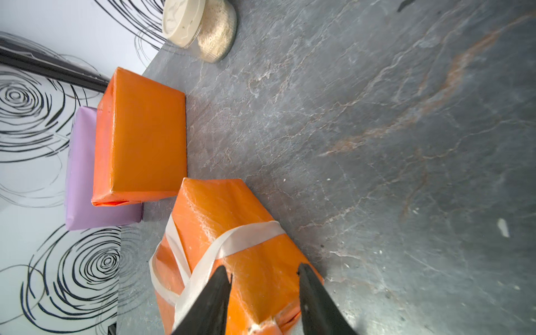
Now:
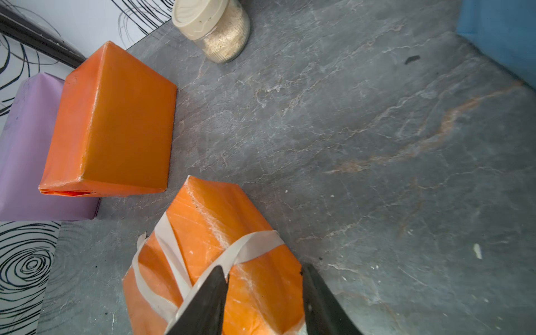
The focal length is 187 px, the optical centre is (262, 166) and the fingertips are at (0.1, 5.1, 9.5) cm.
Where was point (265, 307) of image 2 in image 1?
[245, 298]
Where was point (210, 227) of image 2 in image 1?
[200, 224]
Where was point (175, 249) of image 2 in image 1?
[179, 246]
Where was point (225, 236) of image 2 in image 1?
[212, 232]
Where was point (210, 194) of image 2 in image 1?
[202, 193]
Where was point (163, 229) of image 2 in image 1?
[170, 228]
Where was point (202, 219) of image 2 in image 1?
[194, 217]
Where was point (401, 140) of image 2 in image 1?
[399, 105]
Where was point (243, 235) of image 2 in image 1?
[229, 229]
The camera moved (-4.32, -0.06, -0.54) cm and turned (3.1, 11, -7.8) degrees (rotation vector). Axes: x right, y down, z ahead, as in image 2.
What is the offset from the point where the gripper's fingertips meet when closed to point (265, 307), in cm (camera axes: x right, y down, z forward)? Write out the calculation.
Same point in image 1: (245, 298)
Lens distortion: small
With the camera's turn undone = (245, 298) rotated by (-3.1, -11, 7.8) degrees = (186, 314)
Disparity in x = 186 - 265 = -79 px
Pixels from centre = 186 - 262 = -76 px
Depth = (focal length · move right - pixels from centre · move ahead) / disparity = (187 · (-4.32) - (-76) · (-0.54)) / (-79) = (-807.84 - 41.04) / (-79) = -848.88 / (-79) = 10.7 cm
Right of the camera ≈ 0.2 cm
Down from the camera ≈ 7.5 cm
From the fingertips = (right, down, depth) - fingertips = (0.2, 7.5, 10.7) - (0.1, 5.1, 9.5) = (0.1, 2.4, 1.2) cm
If I closed now, would that point be between the fingertips? no
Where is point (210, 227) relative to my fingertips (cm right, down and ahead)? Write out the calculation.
Same point in image 1: (200, 224)
Lens distortion: small
With the camera's turn undone = (200, 224) rotated by (-3.1, -11, 7.8) degrees = (146, 229)
Disparity in x = 146 - 210 = -64 px
Pixels from centre = 146 - 262 = -116 px
Depth = (focal length · move right - pixels from centre · move ahead) / disparity = (187 · (-4.32) - (-116) · (-0.54)) / (-64) = (-807.84 - 62.64) / (-64) = -870.48 / (-64) = 13.6 cm
Right of the camera ≈ -3.8 cm
Down from the camera ≈ 4.1 cm
From the fingertips = (right, down, depth) - fingertips = (-3.8, 4.1, 13.6) - (0.1, 5.1, 9.5) = (-3.9, -1.0, 4.1) cm
If I closed now, would that point be between the fingertips? no
